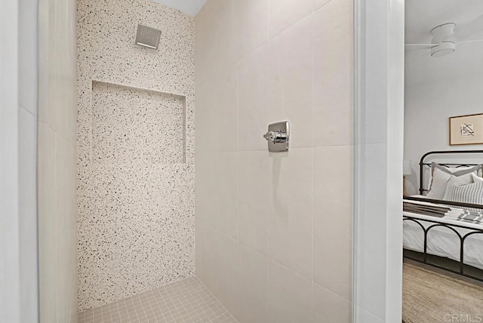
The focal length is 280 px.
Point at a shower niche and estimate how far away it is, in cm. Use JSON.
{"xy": [136, 125], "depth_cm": 211.9}
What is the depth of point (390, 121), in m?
1.056
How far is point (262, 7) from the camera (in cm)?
154.6
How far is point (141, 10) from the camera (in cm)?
207.1
